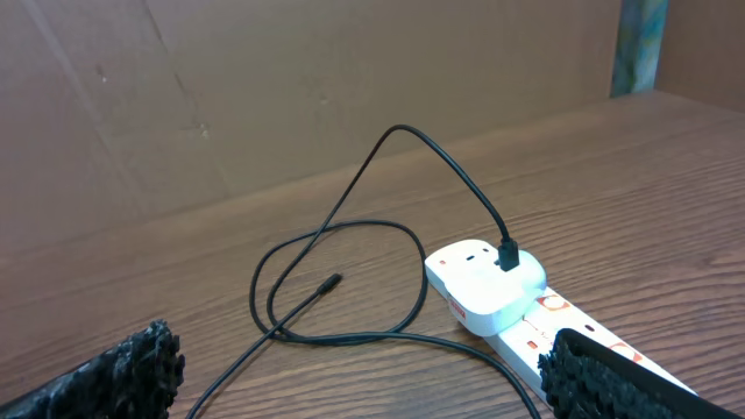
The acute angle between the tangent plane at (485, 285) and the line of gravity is 75 deg.
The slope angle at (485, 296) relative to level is 13 deg.
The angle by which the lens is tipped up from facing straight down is 60 deg.
